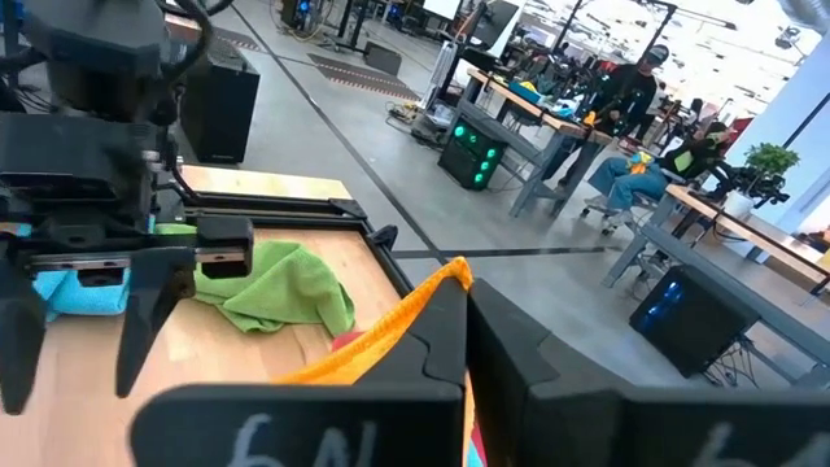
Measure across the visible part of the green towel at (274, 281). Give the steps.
Actual size ≈ 11.5 cm
Edges: (272, 331), (276, 241)
Size in pixels = √((276 − 272)² + (331 − 241)²) = 90 px
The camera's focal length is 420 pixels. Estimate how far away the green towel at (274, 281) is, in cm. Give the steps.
Depth = focal length × actual size / size in pixels = 420 × 11.5 / 90 = 53.7 cm
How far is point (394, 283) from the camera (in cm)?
69.7
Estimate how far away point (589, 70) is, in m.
3.739
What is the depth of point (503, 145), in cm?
351.3
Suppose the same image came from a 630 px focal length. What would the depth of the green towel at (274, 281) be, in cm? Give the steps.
Depth = focal length × actual size / size in pixels = 630 × 11.5 / 90 = 80.5 cm
